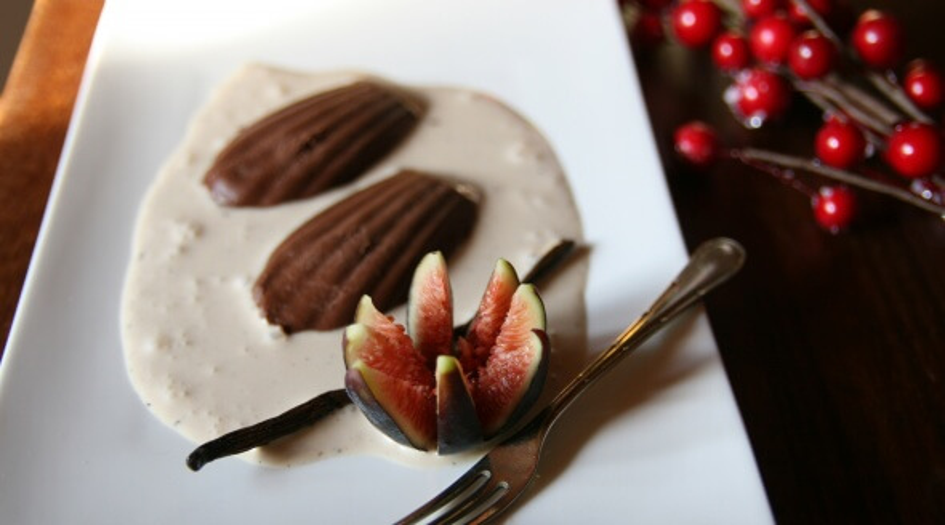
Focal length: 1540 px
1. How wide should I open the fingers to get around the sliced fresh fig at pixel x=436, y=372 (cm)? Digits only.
5.3
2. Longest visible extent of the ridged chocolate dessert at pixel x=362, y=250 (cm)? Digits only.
7.0
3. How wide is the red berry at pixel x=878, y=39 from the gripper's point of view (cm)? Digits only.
1.6
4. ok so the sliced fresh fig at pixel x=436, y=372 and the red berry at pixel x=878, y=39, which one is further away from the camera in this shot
red berry
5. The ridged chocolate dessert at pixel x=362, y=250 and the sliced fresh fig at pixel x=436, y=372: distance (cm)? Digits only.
6.5
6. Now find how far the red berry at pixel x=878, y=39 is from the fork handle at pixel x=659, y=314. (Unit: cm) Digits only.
13.9
